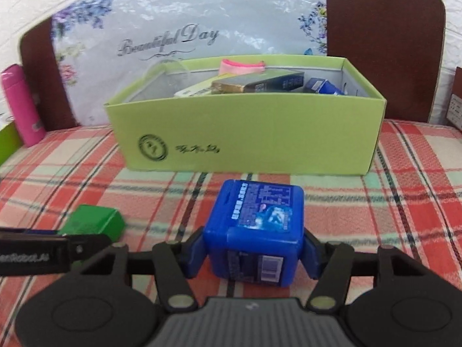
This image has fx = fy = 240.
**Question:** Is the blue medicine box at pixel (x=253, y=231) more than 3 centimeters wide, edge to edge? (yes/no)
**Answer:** Yes.

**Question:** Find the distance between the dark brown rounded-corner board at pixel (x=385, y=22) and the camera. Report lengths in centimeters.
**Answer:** 26.2 centimeters.

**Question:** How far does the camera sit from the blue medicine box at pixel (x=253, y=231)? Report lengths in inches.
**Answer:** 4.6 inches.

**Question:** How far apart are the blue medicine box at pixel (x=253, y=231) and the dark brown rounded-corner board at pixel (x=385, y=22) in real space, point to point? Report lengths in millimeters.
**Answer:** 347 millimeters.

